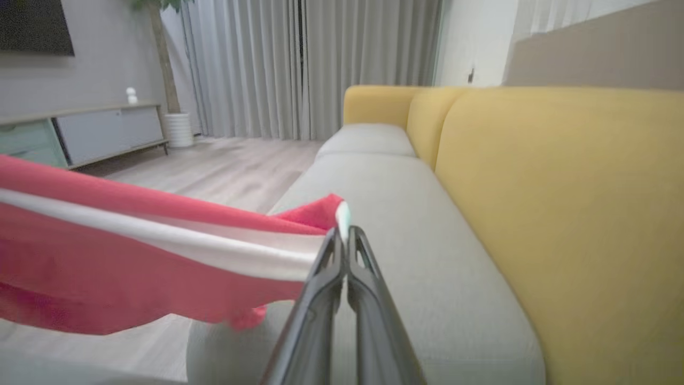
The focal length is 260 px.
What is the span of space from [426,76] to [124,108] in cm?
290.7

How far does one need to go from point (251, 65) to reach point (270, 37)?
387mm

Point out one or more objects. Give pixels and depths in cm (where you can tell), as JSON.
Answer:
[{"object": "low cabinet", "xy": [80, 134], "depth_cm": 170.9}, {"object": "garment", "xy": [134, 256]}]

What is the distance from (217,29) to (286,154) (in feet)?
5.815

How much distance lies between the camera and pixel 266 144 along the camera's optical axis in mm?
3055

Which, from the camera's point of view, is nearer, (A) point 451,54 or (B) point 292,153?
(A) point 451,54

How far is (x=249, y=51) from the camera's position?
9.899ft

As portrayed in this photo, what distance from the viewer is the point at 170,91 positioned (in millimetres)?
2668

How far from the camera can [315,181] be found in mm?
912

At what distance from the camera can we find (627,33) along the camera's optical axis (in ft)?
2.043

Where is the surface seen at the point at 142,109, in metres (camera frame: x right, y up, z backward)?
(-1.695, 0.888, -2.190)

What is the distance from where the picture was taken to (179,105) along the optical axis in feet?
9.185

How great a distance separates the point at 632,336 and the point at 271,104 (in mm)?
3507

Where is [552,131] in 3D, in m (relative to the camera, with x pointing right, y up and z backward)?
(0.384, 0.151, -0.472)

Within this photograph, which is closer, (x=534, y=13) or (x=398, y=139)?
(x=534, y=13)

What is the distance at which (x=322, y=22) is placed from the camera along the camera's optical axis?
9.315 ft

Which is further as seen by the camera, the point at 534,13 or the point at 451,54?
the point at 451,54

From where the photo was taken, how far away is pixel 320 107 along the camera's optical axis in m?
3.209
